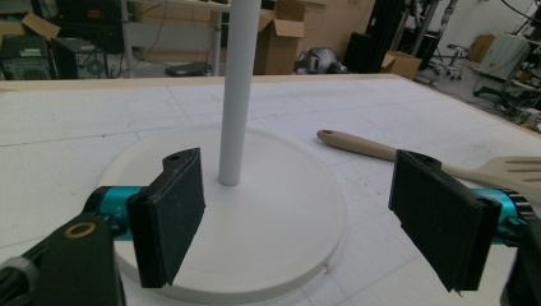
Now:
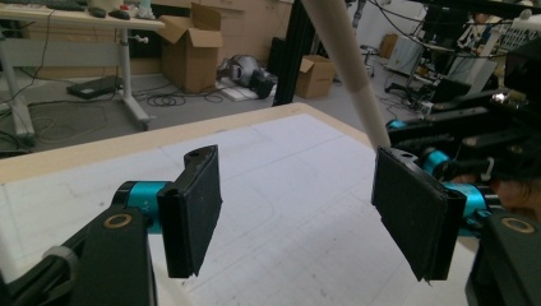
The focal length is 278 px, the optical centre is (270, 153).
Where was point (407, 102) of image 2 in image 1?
[501, 107]
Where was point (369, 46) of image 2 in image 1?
[458, 46]
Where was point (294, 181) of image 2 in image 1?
[400, 120]
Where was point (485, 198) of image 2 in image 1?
on the gripper
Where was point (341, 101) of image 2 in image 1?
hidden
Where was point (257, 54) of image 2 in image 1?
[334, 48]
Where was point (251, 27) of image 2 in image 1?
[332, 21]
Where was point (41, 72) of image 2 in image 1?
[149, 55]
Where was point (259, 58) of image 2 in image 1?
[336, 52]
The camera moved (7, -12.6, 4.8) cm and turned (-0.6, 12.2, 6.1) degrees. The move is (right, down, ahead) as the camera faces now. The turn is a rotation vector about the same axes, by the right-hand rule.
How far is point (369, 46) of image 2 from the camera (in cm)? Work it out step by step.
Match in image 1: (458, 46)
Lens distortion: small
Without the rotation = (458, 46) rotated by (0.6, -12.2, -6.1) degrees = (371, 39)
Shift in y = 39 - 46 = -7 px, too small to triangulate
Depth by eye ~ 461.6 cm
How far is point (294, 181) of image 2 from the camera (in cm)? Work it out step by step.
Match in image 1: (400, 120)
Lens distortion: small
Without the rotation = (400, 120) rotated by (0.6, -12.2, -6.1) degrees = (330, 110)
Shift in y = 110 - 181 = -71 px
Pixels from centre = 110 - 153 = -43 px
Depth = (focal length * move down - pixels from centre * move ahead) / shift = (278 * (-12.6) - (-43) * 4.8) / (-71) = (-3502.8 - (-206.4)) / (-71) = -3296.4 / (-71) = 46.4 cm
